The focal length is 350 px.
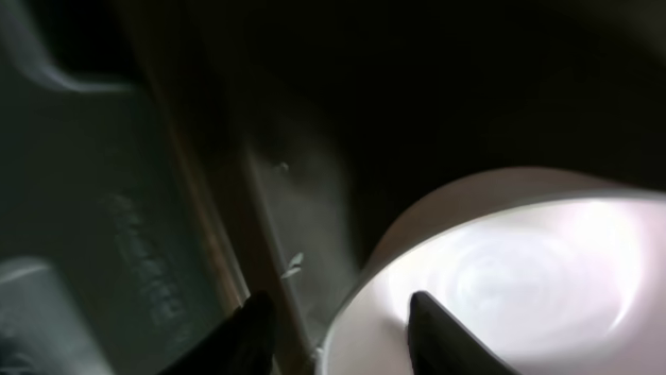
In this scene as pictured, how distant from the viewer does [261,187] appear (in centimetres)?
12.5

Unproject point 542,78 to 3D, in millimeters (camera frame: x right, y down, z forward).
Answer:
(60, -32, 98)

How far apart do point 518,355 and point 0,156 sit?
0.177 m

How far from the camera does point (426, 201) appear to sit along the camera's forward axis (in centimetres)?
11.5

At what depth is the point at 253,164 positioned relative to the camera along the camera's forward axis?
0.400ft

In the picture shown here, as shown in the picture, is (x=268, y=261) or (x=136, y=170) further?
(x=268, y=261)

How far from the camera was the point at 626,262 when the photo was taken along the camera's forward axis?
116 mm

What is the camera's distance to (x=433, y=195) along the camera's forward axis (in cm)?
11.5

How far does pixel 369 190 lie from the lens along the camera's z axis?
0.119 metres

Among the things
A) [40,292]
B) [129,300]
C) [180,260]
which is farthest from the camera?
[180,260]

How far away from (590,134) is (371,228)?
74mm

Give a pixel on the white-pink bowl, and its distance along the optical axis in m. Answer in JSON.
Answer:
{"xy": [526, 274], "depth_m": 0.122}

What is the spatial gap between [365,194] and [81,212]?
0.086 m

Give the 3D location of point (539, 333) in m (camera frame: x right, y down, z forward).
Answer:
(0.079, 0.056, 0.130)

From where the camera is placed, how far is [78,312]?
0.317ft

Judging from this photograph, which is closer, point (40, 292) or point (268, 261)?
point (40, 292)

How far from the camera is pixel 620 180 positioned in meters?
0.106

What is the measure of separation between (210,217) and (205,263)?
0.90 inches
